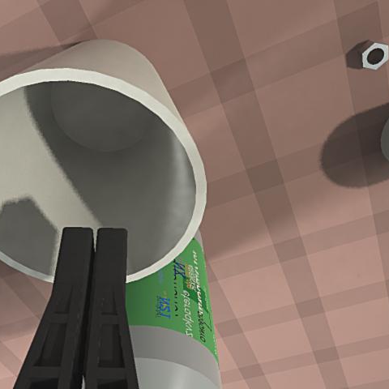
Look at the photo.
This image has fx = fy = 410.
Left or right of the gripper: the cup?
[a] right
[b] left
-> [b] left
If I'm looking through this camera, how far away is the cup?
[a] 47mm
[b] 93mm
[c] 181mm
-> [c] 181mm
